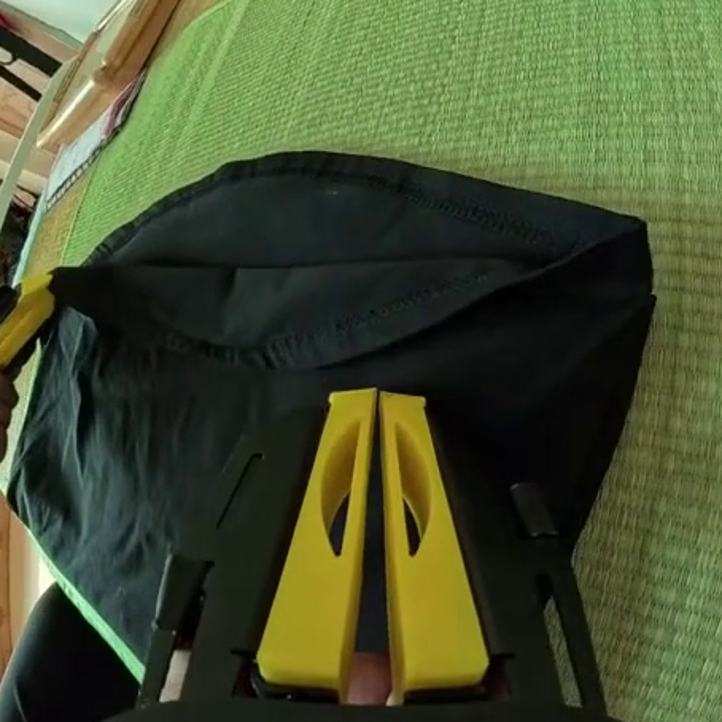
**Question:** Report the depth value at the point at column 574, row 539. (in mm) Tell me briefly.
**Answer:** 142 mm or so.

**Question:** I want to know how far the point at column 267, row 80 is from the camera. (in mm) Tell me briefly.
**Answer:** 361 mm, roughly.

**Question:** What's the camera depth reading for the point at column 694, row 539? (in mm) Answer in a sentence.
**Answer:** It's roughly 124 mm from the lens.

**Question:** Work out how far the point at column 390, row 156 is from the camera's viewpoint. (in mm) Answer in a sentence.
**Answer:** It's 253 mm away.

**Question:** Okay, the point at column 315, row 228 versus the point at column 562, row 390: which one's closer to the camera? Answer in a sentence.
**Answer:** That would be the point at column 562, row 390.

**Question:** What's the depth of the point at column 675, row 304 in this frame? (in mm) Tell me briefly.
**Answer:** Around 148 mm.

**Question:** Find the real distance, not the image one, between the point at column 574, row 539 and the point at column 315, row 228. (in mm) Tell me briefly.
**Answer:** Roughly 207 mm.

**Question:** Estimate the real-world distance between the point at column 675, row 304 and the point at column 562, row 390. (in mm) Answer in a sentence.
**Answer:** My estimate is 59 mm.

